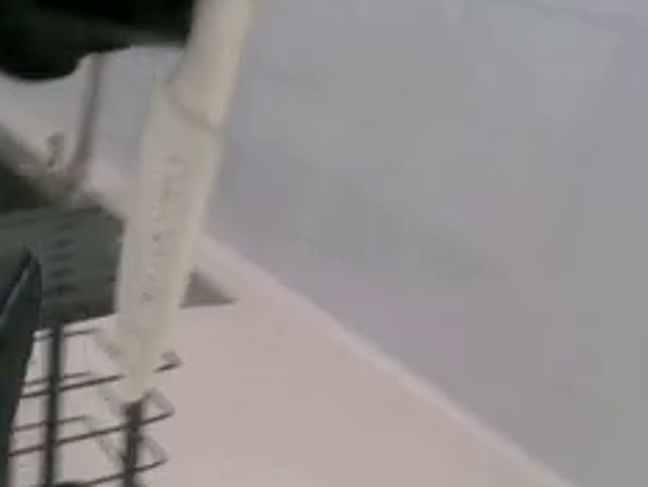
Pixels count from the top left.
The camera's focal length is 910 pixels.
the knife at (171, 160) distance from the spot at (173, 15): 47 millimeters.
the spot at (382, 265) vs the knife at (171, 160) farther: The spot at (382, 265).
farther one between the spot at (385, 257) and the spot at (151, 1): The spot at (385, 257).
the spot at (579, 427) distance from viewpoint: 793 millimeters.
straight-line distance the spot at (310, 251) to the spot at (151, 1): 762 millimeters.
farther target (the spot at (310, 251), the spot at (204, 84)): The spot at (310, 251).
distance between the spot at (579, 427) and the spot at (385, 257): 274 millimeters.
